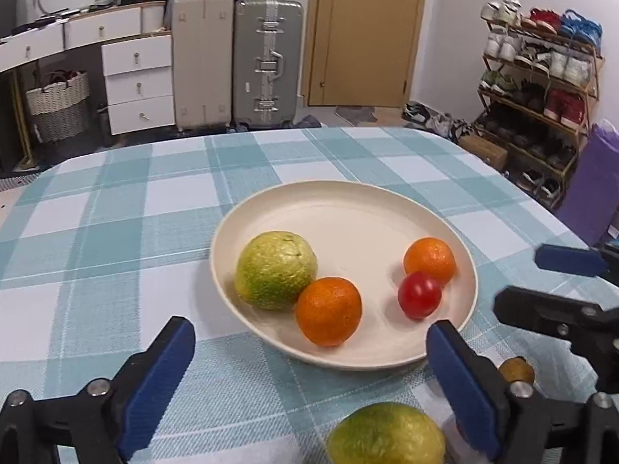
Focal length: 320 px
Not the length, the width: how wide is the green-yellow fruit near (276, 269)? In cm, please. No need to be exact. 5 cm.
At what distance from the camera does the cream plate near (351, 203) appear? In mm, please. 305 mm.
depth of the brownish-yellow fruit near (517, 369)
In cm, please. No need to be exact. 15 cm.
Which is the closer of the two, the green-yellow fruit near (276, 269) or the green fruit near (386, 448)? The green fruit.
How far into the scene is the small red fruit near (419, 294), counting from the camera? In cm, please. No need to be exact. 20 cm.
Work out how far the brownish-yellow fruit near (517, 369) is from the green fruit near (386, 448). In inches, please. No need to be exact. 4 in.
